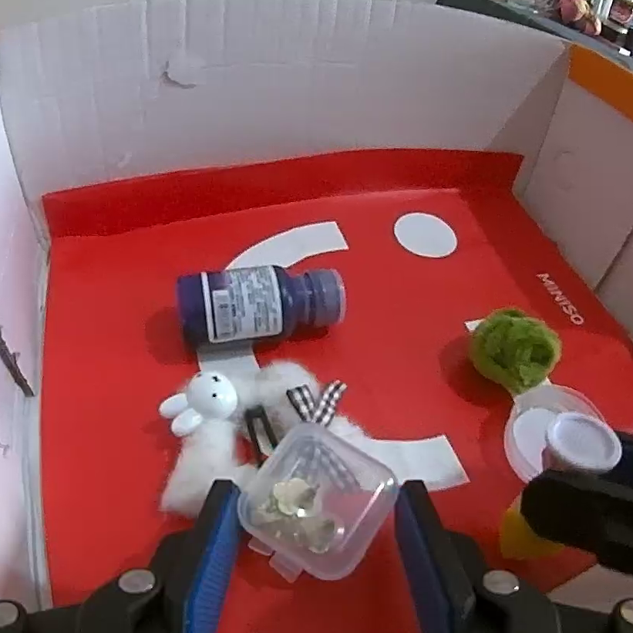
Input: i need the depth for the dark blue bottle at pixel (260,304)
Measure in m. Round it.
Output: 0.15 meters.
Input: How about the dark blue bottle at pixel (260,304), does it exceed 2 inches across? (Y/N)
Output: N
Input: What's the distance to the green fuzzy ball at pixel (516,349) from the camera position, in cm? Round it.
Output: It's roughly 15 centimeters from the lens.
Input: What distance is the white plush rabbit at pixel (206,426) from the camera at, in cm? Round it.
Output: 14 centimeters from the camera.
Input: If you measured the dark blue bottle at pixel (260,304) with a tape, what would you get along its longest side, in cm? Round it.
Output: About 6 centimeters, I think.
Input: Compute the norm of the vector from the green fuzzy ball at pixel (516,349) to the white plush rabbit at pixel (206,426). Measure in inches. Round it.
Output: My estimate is 4 inches.
